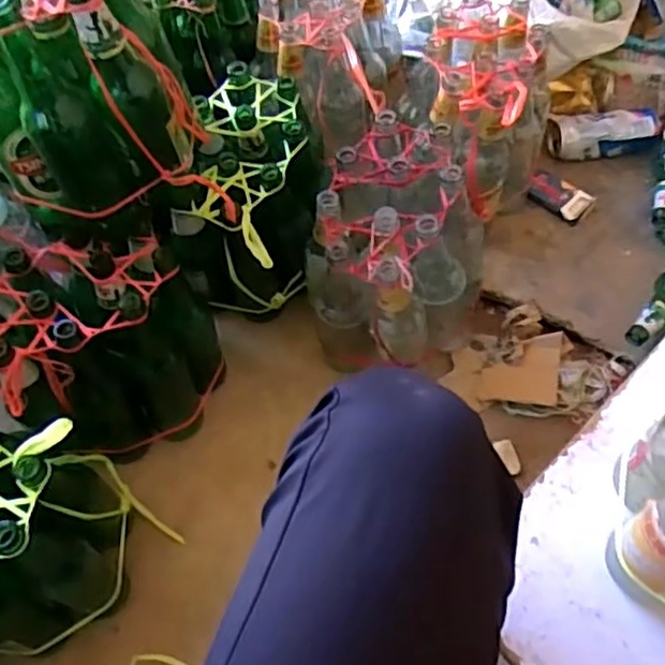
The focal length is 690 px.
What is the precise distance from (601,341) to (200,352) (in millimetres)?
541

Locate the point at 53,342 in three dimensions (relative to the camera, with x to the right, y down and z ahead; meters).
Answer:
(-0.280, 0.010, 0.693)

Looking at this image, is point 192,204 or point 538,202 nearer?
point 192,204

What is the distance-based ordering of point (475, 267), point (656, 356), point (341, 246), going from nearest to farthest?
point (656, 356)
point (341, 246)
point (475, 267)

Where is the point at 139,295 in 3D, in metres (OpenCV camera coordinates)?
(-0.200, -0.038, 0.718)

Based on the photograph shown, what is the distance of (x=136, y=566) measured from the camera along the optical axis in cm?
81.6

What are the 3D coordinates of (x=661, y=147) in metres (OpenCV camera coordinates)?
(0.518, -0.292, 1.090)

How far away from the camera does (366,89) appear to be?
901 millimetres

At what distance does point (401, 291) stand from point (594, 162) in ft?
1.73

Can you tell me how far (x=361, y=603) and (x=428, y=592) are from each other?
1.51 inches

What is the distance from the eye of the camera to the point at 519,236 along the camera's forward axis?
1039mm

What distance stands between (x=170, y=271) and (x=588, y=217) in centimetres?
64.3

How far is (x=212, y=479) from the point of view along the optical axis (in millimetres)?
884

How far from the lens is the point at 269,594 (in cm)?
37.3

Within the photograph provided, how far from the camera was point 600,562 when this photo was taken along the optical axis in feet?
1.91

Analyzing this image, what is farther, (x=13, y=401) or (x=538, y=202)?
(x=538, y=202)

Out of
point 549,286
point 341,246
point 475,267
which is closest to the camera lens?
point 341,246

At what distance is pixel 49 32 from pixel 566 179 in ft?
2.54

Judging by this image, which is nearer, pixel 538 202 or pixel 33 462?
pixel 33 462

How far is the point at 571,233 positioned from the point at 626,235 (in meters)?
0.09

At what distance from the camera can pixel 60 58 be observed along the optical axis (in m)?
0.64

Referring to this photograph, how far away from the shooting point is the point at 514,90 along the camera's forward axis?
2.710ft

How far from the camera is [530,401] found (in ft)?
3.00
